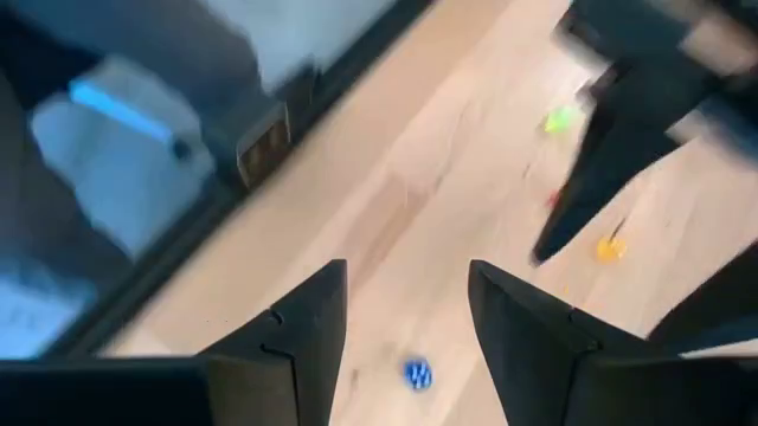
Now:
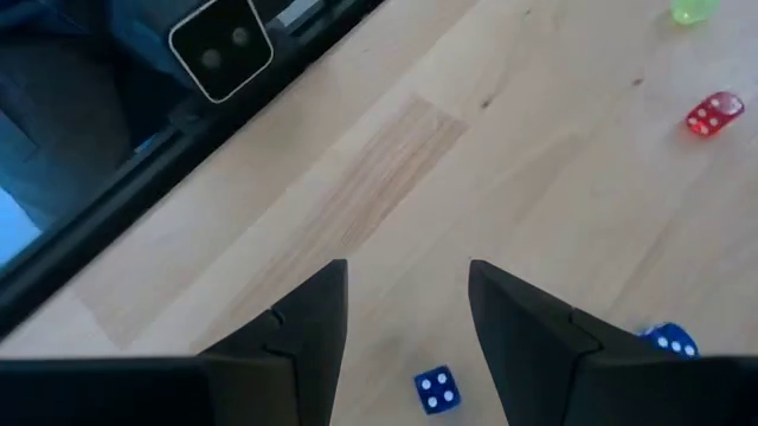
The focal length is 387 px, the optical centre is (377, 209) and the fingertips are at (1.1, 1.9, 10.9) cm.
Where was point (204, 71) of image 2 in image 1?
[249, 165]
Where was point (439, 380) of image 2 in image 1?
[422, 370]
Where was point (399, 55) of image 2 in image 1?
[378, 137]
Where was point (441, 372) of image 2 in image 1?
[422, 364]
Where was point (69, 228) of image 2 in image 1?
[133, 281]
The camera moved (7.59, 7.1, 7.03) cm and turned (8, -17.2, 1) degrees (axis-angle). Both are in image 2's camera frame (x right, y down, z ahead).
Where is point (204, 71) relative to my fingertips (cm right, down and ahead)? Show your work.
In image 1: (249, 165)
Lens distortion: small
Without the rotation = (249, 165) rotated by (-8, 17.2, -1) degrees = (370, 222)
Parallax in x = 370 - 204 = 166 px
Pixels from centre = 370 - 377 = -7 px
Depth = (focal length * move right - pixels from centre * move ahead) / parallax = (387 * 7.59 - (-7) * 7.03) / 166 = (2937.33 - (-49.21)) / 166 = 2986.54 / 166 = 18.0 cm
Right of the camera = (x - centre x) * depth / focal length = (204 - 377) * 18.0 / 387 = -8.0 cm
Down from the camera = (y - centre y) * depth / focal length = (71 - 209) * 18.0 / 387 = -6.4 cm
From the fingertips = (right, down, depth) - fingertips = (-8.0, -6.4, 18.0) - (1.1, 1.9, 10.9) = (-9.1, -8.3, 7.1) cm
If I closed now, would that point be between the fingertips? no
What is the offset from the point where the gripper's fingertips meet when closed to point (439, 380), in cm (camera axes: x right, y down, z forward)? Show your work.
In image 1: (422, 370)
Lens distortion: small
Without the rotation = (422, 370) rotated by (-8, 17.2, -1) degrees = (561, 455)
Parallax in x = 561 - 439 = 122 px
Pixels from centre = 561 - 377 = 184 px
Depth = (focal length * move right - pixels from centre * move ahead) / parallax = (387 * 7.59 - 184 * 7.03) / 122 = (2937.33 - 1293.52) / 122 = 1643.81 / 122 = 13.5 cm
Right of the camera = (x - centre x) * depth / focal length = (439 - 377) * 13.5 / 387 = 2.2 cm
Down from the camera = (y - centre y) * depth / focal length = (380 - 209) * 13.5 / 387 = 6.0 cm
From the fingertips = (right, down, depth) - fingertips = (2.2, 6.0, 13.5) - (1.1, 1.9, 10.9) = (1.1, 4.1, 2.6) cm
If I closed now, would that point be between the fingertips? no
